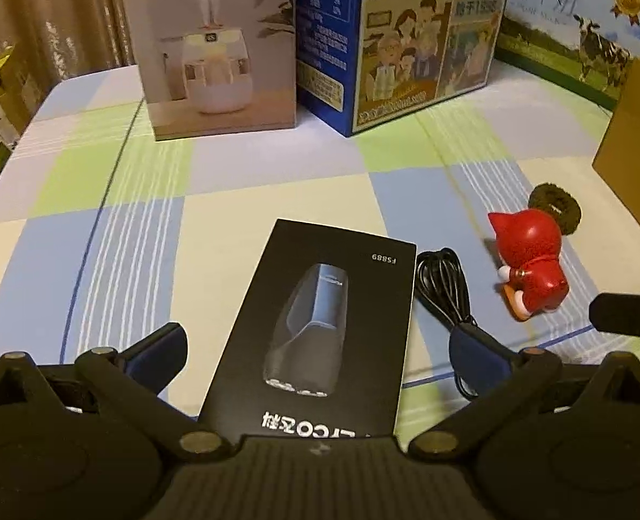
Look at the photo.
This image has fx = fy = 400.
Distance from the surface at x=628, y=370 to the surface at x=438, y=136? 31 cm
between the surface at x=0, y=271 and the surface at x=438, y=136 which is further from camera the surface at x=438, y=136
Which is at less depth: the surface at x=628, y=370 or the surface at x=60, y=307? the surface at x=628, y=370
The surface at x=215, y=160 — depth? 32 cm
